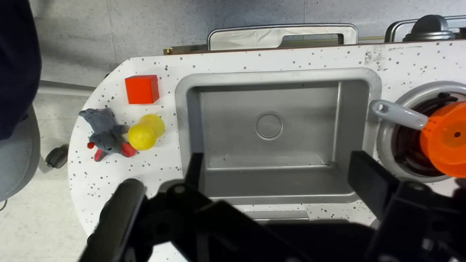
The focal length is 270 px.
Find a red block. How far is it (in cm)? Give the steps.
Position in the image: (142, 89)
Edges: (126, 91), (158, 88)
Apparent size = sqrt((158 - 126)^2 + (91 - 88)^2) = 32 px
Physical size ≈ 3.6 cm
Depth = focal length * physical size / apparent size = 270 * 3.6 / 32 = 30.4 cm
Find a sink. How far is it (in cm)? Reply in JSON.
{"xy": [269, 198], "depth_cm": 37.6}
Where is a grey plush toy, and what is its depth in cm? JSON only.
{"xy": [105, 135], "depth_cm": 32.4}
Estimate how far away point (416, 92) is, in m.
0.320
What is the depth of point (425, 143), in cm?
30.6
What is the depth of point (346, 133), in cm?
38.8
